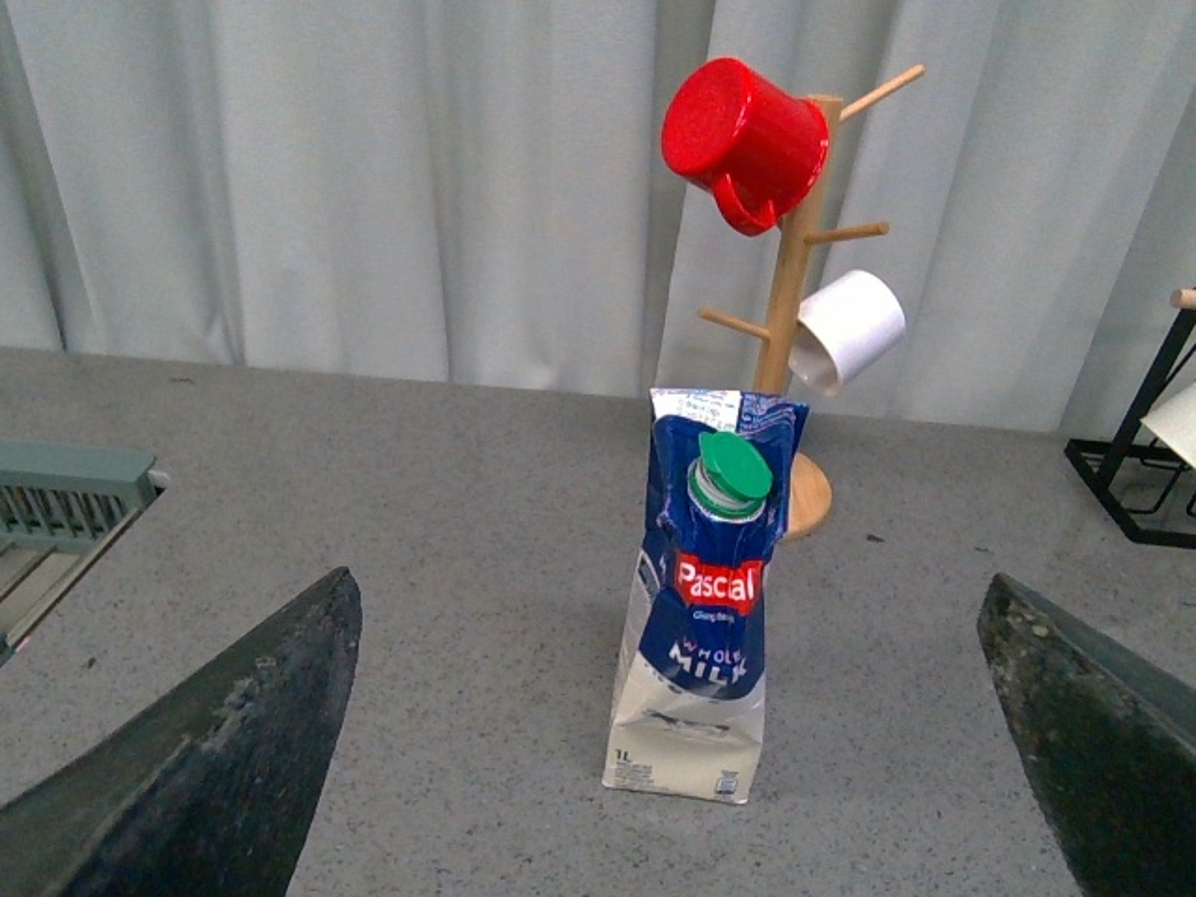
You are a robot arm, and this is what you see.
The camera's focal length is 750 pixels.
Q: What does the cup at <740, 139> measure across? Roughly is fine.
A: Approximately 91 mm.
